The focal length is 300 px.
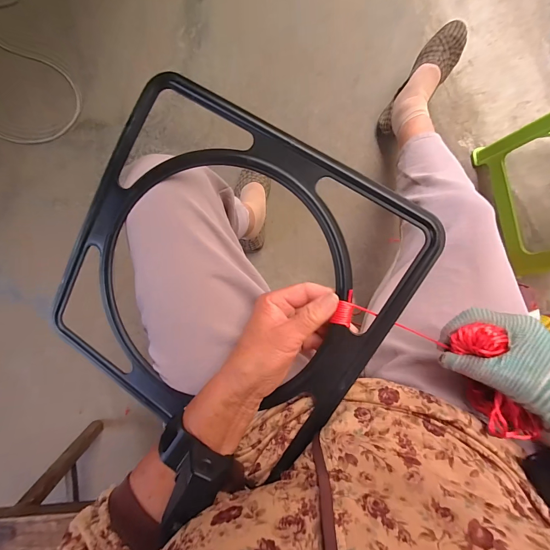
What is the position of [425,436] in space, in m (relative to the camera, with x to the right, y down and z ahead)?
(0.123, 0.133, 0.258)

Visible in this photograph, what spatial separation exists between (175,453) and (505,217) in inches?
32.29

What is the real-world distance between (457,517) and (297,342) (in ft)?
0.495

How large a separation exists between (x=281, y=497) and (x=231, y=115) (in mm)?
330

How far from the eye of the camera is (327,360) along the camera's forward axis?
0.294 meters

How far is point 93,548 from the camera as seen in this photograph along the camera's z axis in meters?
0.256

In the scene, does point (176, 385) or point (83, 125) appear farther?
point (83, 125)

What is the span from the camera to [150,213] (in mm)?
314

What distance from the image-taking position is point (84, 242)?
33.6cm

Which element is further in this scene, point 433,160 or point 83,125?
point 83,125

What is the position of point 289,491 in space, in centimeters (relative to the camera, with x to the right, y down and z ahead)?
(1.0, 16.2, 23.2)

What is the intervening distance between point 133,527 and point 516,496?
1.051ft

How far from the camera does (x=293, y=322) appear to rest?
0.904ft

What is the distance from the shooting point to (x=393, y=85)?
2.643ft

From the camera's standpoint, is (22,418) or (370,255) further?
(22,418)

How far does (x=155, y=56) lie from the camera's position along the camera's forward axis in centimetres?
88.1

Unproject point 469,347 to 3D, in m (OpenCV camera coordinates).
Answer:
(0.178, 0.067, 0.289)

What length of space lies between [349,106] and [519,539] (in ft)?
2.893

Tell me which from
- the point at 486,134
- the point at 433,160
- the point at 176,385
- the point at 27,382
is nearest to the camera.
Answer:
the point at 176,385

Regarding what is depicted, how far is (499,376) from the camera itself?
28.0cm

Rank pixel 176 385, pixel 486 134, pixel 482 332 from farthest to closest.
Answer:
pixel 486 134 → pixel 176 385 → pixel 482 332

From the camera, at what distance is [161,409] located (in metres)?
0.353

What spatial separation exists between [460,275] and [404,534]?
1.033 ft
